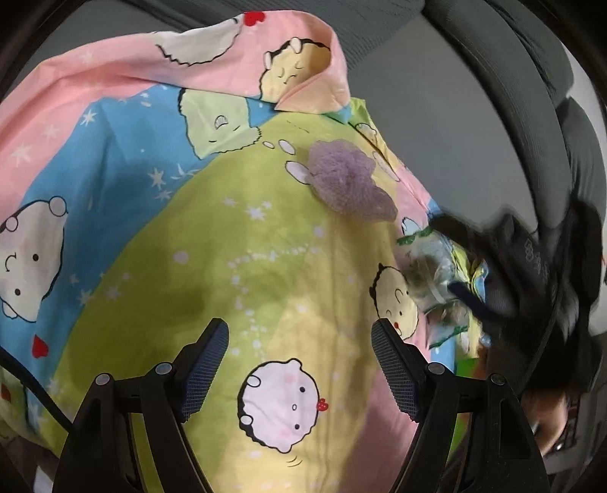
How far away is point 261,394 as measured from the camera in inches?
5.61

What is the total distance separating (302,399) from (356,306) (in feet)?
0.348

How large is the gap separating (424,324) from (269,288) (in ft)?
0.818

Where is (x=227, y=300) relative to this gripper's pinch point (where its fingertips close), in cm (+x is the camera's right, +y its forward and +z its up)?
(-5.1, 2.4, 0.7)

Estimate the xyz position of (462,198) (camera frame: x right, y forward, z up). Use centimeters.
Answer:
(42.9, 49.8, 16.1)

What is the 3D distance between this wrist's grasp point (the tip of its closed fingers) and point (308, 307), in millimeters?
62

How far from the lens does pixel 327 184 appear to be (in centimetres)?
23.0

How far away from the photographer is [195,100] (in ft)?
0.596

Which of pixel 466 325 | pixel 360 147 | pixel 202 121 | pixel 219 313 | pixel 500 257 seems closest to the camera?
pixel 500 257

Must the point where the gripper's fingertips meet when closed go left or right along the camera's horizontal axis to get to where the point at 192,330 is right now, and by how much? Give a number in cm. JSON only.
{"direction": "left", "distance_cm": 6.8}

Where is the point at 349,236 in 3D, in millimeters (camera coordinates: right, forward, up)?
(55, 259, 26)

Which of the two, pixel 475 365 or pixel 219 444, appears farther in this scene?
pixel 475 365

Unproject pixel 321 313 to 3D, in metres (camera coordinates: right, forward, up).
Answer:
(0.018, 0.198, -0.047)

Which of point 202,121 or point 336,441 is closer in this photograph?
point 336,441

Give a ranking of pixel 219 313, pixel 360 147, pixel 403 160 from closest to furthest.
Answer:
1. pixel 219 313
2. pixel 360 147
3. pixel 403 160

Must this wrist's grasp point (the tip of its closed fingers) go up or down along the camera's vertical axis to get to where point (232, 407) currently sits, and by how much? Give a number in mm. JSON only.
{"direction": "down", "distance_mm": 62}

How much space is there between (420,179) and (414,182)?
0.042 meters

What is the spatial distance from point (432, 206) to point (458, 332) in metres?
0.350

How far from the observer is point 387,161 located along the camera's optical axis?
1.491 ft

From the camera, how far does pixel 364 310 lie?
0.232 meters

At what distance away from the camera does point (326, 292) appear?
0.685 feet

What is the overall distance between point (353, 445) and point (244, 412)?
120 mm

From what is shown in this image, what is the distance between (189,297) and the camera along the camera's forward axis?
0.459 ft

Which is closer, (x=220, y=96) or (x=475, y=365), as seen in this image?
(x=220, y=96)

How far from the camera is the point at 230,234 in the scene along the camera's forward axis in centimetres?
17.4

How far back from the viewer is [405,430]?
0.208 meters

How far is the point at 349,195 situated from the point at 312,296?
0.365ft
